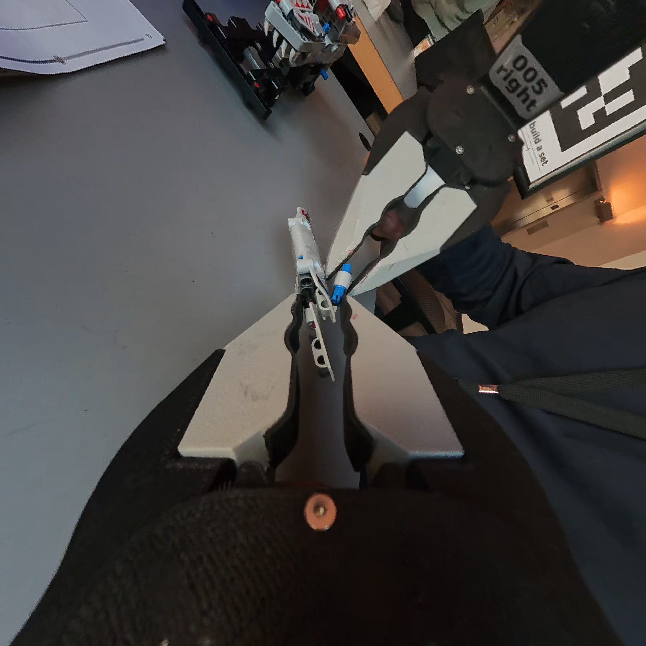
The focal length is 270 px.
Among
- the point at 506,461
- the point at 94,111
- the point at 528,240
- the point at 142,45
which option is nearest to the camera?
the point at 506,461

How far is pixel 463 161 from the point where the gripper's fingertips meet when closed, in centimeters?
12.4

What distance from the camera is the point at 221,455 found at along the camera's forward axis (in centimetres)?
6.3

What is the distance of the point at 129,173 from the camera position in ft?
0.440

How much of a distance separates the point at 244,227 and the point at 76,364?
12.0cm

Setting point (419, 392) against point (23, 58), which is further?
point (23, 58)

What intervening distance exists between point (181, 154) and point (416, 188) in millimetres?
154

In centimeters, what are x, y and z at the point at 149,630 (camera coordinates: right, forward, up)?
(-2.4, 3.8, -4.3)

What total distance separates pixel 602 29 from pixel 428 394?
17.3 cm

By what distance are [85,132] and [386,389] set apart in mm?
174

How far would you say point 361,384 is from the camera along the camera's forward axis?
8.1 centimetres

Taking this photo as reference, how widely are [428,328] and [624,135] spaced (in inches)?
20.98

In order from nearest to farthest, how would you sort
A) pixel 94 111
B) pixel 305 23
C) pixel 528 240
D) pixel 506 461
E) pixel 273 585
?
pixel 273 585 < pixel 506 461 < pixel 94 111 < pixel 305 23 < pixel 528 240

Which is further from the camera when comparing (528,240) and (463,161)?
(528,240)

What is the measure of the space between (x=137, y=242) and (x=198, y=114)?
0.118 meters

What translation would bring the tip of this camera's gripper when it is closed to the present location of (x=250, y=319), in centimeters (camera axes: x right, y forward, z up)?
(-4.2, 0.6, -1.3)

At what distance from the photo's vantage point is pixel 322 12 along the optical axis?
23.9 centimetres

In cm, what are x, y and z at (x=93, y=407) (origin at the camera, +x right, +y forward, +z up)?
(-8.1, 9.6, -3.0)

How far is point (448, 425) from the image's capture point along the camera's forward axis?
6.9 cm

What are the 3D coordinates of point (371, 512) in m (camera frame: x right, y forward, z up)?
(0.009, 0.050, -0.035)

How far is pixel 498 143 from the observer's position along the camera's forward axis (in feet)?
0.573

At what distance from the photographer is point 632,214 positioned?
4.098 metres

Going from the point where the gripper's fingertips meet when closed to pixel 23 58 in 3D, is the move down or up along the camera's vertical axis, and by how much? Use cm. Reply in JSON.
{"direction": "up", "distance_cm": 9.5}

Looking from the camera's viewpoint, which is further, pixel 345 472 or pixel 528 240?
pixel 528 240

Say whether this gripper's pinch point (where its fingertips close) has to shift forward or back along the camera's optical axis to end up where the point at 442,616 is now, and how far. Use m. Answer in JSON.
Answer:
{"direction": "back", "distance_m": 0.113}

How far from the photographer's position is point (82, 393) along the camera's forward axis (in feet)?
0.311

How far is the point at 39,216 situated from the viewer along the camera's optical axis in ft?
0.337
